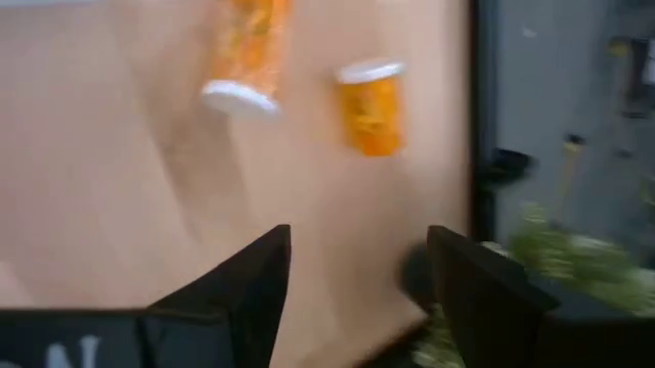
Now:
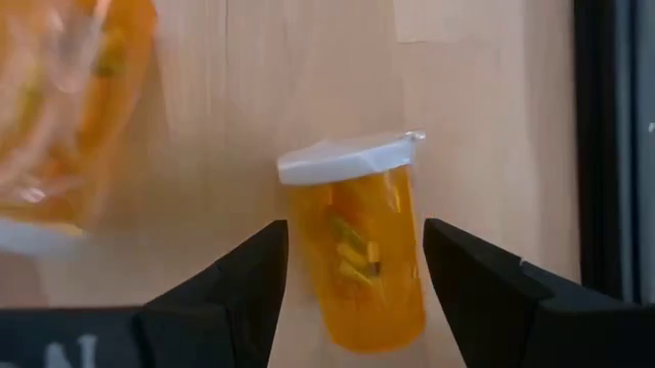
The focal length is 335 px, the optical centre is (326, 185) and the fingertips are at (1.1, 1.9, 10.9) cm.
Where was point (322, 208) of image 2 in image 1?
[361, 95]
